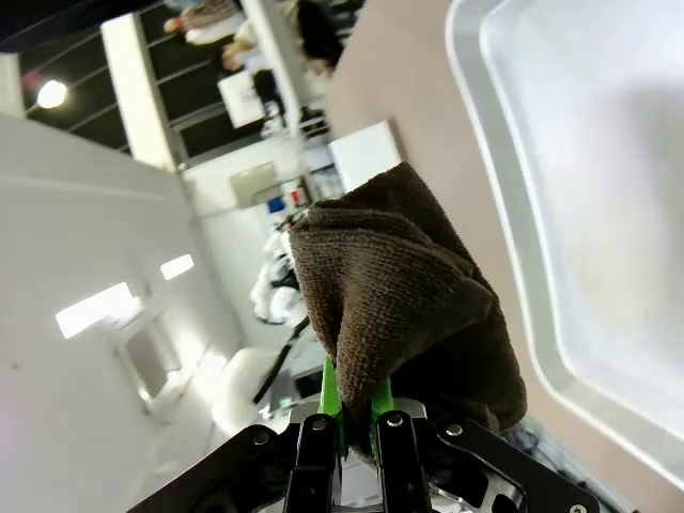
How much further from the camera does the spot at x=541, y=139 appear to be than the spot at x=627, y=81? Around 0.10 m.
Which one is more in the foreground, the spot at x=110, y=52 or the spot at x=45, y=148? The spot at x=45, y=148.
Find the depth of the spot at x=204, y=407. Around 3.55 m.
how much deeper in the frame is the spot at x=115, y=456 than the spot at x=392, y=108 Around 1.40 m.
how far between the spot at x=45, y=148 and the spot at x=110, y=52 Around 3.43 m.
